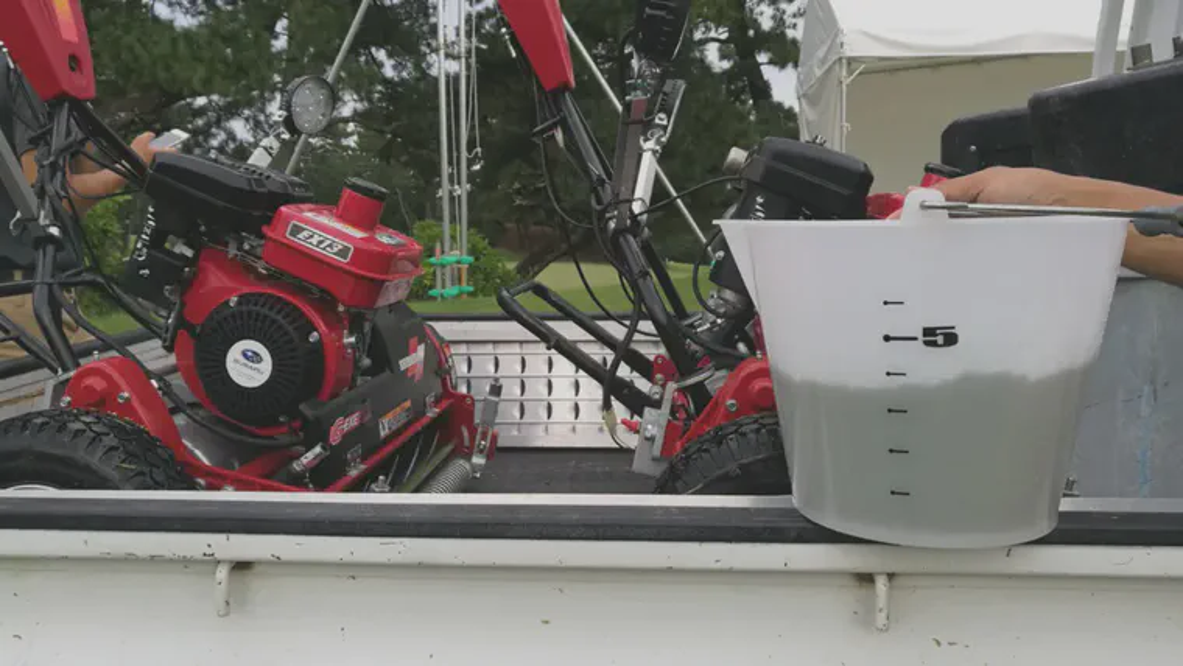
The camera's distance to the white plastic bucket at <930, 364> comes out to 81 cm.
The segment joining the spot at <1144, 448> and the red engine cover at <245, 282> has a length of 97 cm.
Going straight from the white plastic bucket at <930, 364> to the spot at <1006, 232> covers 10 cm.
Between the spot at <447, 528> and the spot at <505, 531>, the distance is 4 cm.
Of the spot at <1006, 232> and the red engine cover at <245, 282>, the lower depth value goes to the spot at <1006, 232>.
